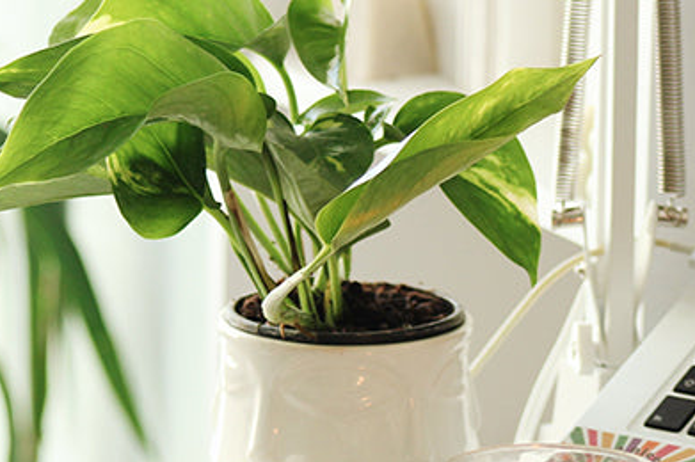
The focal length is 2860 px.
Input: Find the depth of the white ceramic pot located at (x=343, y=423).
1. 681.5 cm 2. 208.0 cm 3. 114.9 cm 4. 376.5 cm
Output: 3.
Input: The spot at (x=95, y=63) — depth?
1. 33.2 cm 2. 70.3 cm 3. 102.4 cm 4. 48.3 cm
Output: 3.
Input: I want to know how far the spot at (x=244, y=375) is from the camera.
1. 250.0 cm 2. 539.6 cm 3. 115.8 cm
Output: 3.
Input: What's the depth of the spot at (x=463, y=125) in this frame?
1. 50.0 cm 2. 104.4 cm
Output: 2.
